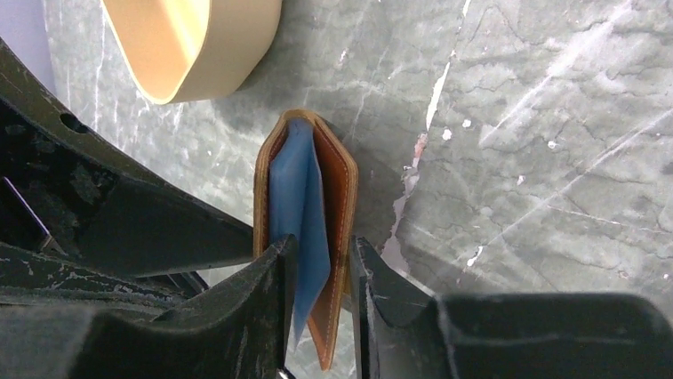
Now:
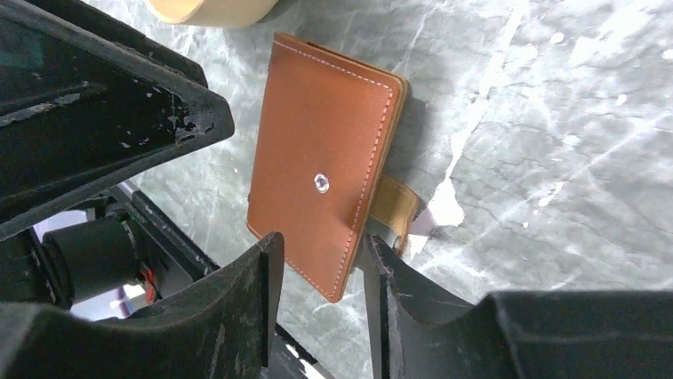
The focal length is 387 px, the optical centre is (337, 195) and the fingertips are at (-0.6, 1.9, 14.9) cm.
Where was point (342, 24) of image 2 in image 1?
[301, 97]
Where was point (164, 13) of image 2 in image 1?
[155, 95]
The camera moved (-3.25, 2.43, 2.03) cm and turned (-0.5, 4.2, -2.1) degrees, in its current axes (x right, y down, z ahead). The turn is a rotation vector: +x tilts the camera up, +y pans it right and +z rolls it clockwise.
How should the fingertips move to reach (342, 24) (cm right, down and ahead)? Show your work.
Match in image 1: (301, 97)
Lens distortion: small
Corrected for the turn = (301, 97) rotated by (0.5, -4.2, 2.1) degrees = (276, 91)
Disparity in y = 91 − 24 = 67 px
Pixels from centre = 91 − 195 = -104 px
Depth = (focal length × move down − pixels from centre × move ahead) / disparity = (387 × 2.43 − (-104) × 2.03) / 67 = (940.41 − (-211.12)) / 67 = 1151.53 / 67 = 17.2 cm
Right of the camera = (x − centre x) × depth / focal length = (342 − 337) × 17.2 / 387 = 0.2 cm
Down from the camera = (y − centre y) × depth / focal length = (24 − 195) × 17.2 / 387 = -7.6 cm
From the fingertips = (right, down, depth) − fingertips = (0.2, -7.6, 17.2) − (-0.6, 1.9, 14.9) = (0.8, -9.5, 2.3) cm
Between the fingers? no
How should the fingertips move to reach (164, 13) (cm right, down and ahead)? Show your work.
Match in image 1: (155, 95)
Lens distortion: small
Corrected for the turn = (155, 95) rotated by (0.5, -4.2, 2.1) degrees = (123, 80)
Disparity in y = 80 − 13 = 67 px
Pixels from centre = 80 − 195 = -115 px
Depth = (focal length × move down − pixels from centre × move ahead) / disparity = (387 × 2.43 − (-115) × 2.03) / 67 = (940.41 − (-233.45)) / 67 = 1173.86 / 67 = 17.5 cm
Right of the camera = (x − centre x) × depth / focal length = (164 − 337) × 17.5 / 387 = -7.8 cm
Down from the camera = (y − centre y) × depth / focal length = (13 − 195) × 17.5 / 387 = -8.2 cm
From the fingertips = (right, down, depth) − fingertips = (-7.8, -8.2, 17.5) − (-0.6, 1.9, 14.9) = (-7.2, -10.1, 2.6) cm
Between the fingers? no
